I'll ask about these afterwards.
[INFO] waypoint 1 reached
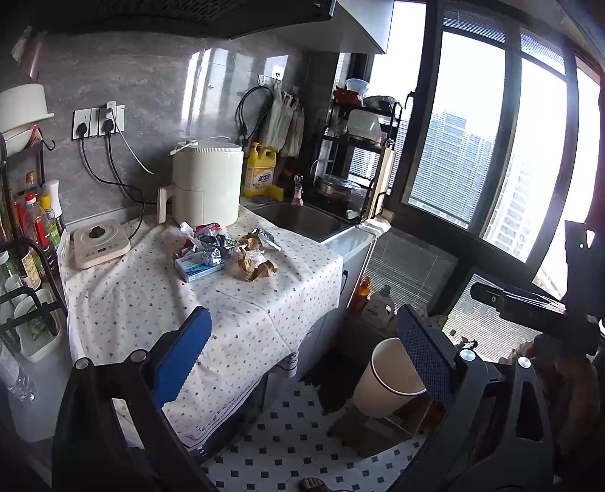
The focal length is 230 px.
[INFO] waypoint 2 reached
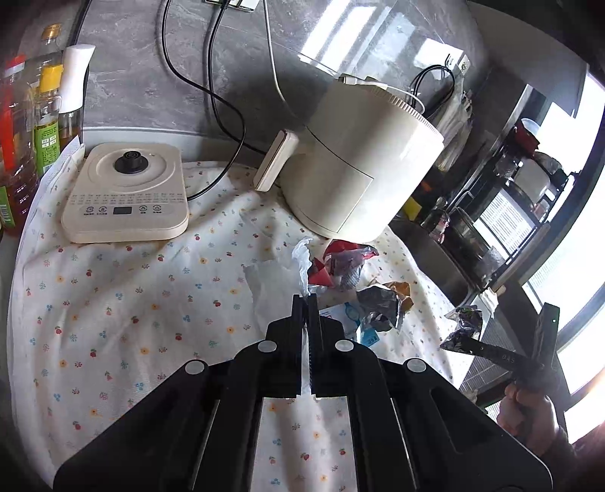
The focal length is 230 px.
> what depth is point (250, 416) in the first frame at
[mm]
787
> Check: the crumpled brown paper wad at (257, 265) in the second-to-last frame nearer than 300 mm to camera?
No
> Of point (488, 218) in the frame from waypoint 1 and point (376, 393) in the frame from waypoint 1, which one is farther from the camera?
point (488, 218) in the frame from waypoint 1
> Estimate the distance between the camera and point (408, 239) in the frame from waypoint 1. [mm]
1080
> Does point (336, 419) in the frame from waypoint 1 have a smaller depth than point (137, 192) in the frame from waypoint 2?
No
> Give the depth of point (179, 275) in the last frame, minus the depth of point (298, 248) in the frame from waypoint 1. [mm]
-452
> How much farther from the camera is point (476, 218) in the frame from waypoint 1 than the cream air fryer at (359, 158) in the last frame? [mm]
556
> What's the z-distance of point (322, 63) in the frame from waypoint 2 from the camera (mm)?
368
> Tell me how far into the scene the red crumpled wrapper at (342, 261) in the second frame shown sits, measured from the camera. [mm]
308
